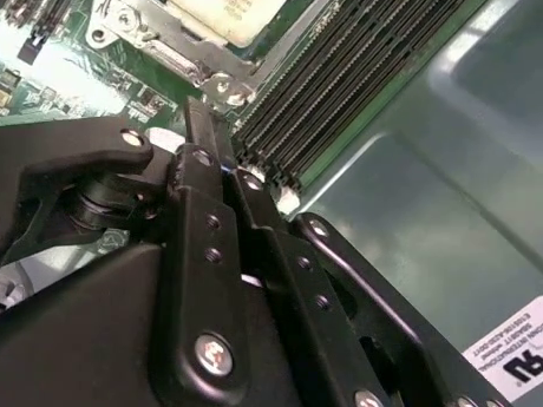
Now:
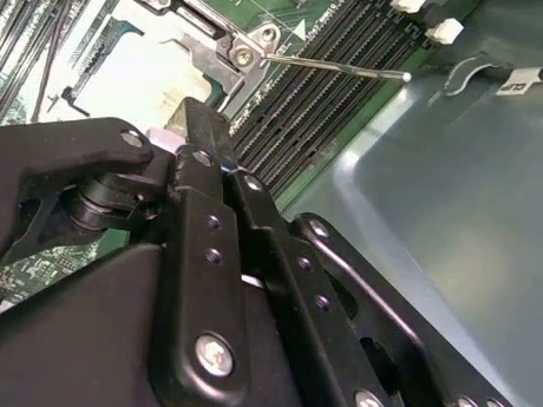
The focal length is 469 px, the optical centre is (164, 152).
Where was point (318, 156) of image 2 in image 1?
[412, 58]
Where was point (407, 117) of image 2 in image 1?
[516, 12]
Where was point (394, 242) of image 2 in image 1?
[527, 129]
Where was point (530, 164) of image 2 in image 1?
out of view
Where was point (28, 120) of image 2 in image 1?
[95, 12]
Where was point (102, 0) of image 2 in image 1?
out of view
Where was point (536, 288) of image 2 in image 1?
out of view
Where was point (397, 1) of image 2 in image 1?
out of view
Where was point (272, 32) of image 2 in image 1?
out of view
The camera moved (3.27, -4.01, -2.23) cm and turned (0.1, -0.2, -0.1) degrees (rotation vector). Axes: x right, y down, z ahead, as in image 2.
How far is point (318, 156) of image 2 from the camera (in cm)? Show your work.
Same point in image 1: (412, 58)
Lens distortion: small
Without the rotation = (412, 58) rotated by (-0.1, 0.2, 0.1) degrees = (414, 59)
Shift in y = 59 - 156 = -97 px
Pixels from centre = 59 - 152 = -93 px
Depth = (focal length · move down - pixels from centre · move ahead) / shift = (469 · (-4.01) - (-93) · (-2.23)) / (-97) = (-1880.69 - 207.39) / (-97) = -2088.08 / (-97) = 21.5 cm
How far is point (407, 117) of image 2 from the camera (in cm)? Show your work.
Same point in image 1: (516, 12)
Lens distortion: small
Without the rotation = (516, 12) rotated by (-0.1, 0.2, 0.1) degrees = (519, 13)
Shift in x = 519 - 407 = 112 px
Pixels from centre = 519 - 164 = 355 px
Depth = (focal length · move right - pixels from centre · move ahead) / shift = (469 · 3.27 - 355 · (-2.23)) / 112 = (1533.63 - (-791.65)) / 112 = 2325.28 / 112 = 20.8 cm
